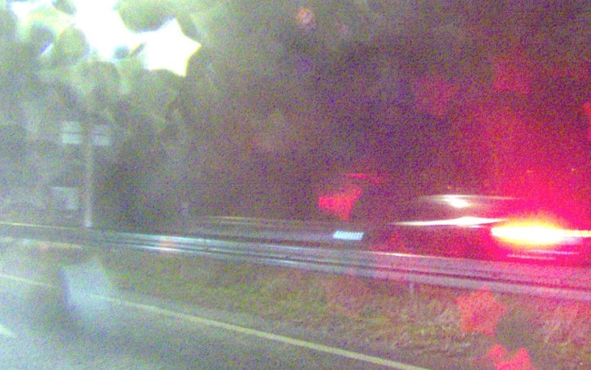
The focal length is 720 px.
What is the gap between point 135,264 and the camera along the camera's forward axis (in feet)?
42.5

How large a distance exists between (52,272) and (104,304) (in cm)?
361

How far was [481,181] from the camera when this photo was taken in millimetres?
25665

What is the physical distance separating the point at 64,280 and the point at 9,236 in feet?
19.0

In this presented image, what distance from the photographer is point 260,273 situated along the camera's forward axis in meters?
10.5

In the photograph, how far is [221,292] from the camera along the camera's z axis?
9957mm

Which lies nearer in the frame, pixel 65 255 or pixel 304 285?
pixel 304 285

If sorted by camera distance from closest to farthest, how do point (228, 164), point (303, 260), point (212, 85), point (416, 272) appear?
point (416, 272) → point (303, 260) → point (228, 164) → point (212, 85)

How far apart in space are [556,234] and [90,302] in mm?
6328

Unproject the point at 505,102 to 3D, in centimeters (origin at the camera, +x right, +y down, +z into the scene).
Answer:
(695, -267, 2310)

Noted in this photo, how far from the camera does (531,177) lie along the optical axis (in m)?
26.2

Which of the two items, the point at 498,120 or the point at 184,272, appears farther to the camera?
the point at 498,120

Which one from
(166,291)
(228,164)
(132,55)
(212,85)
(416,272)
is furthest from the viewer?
(212,85)

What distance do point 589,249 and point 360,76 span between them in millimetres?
41055

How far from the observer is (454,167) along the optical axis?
25.0 m

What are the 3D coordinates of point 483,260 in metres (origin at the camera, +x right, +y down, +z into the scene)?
(2.12, 0.82, 7.88)

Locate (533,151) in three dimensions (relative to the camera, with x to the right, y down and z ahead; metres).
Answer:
(8.01, -1.09, 23.36)

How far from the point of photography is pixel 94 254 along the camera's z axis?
565 inches

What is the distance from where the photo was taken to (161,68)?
181 ft

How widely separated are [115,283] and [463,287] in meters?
6.21

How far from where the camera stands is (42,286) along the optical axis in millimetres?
11562

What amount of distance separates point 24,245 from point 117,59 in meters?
37.5

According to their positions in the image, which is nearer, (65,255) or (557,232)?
(557,232)
